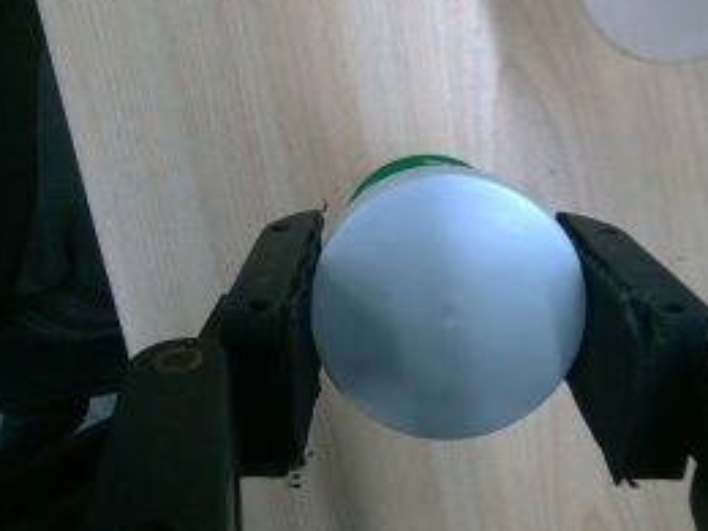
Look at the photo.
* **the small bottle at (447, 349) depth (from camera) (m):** 0.085
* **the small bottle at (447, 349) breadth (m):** 0.040
